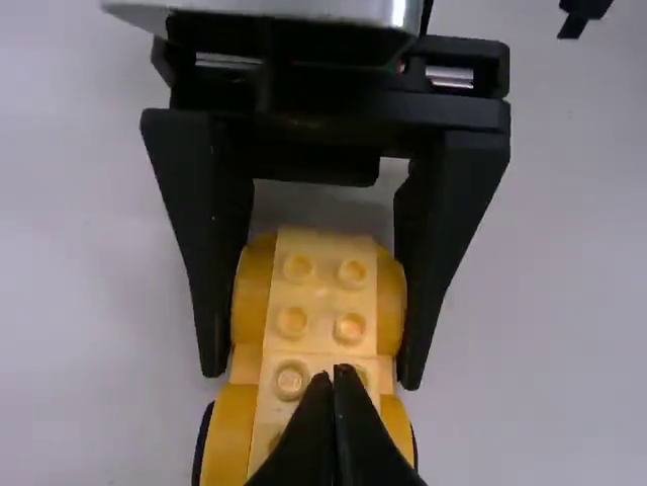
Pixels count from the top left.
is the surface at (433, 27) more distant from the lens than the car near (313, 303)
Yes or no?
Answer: Yes
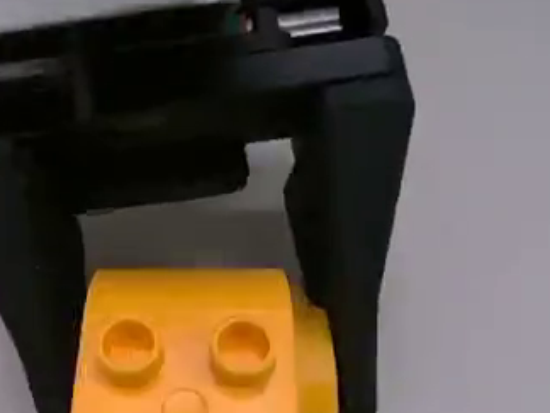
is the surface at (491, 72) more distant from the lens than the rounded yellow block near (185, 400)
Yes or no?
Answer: Yes
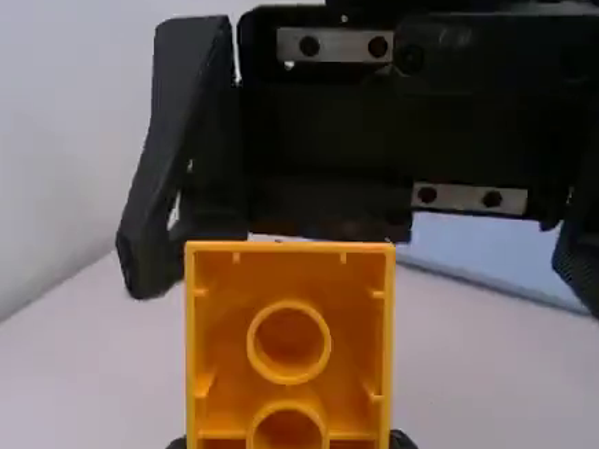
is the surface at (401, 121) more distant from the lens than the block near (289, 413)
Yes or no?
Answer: Yes
